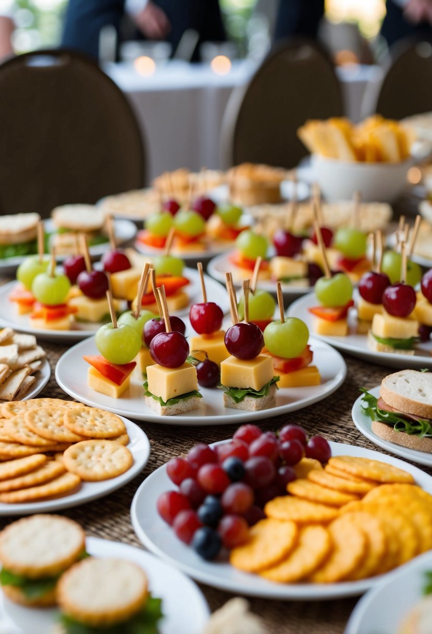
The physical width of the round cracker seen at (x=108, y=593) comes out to 4.7 cm.
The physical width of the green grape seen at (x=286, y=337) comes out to 3.0 cm.
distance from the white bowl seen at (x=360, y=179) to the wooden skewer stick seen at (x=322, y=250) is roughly 42.0 cm
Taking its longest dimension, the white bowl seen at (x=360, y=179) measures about 10.9 cm.
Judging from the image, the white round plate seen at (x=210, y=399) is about 19.9 cm long.
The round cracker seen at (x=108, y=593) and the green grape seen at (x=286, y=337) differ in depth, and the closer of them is the round cracker.
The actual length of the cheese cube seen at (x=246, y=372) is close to 3.7 cm.
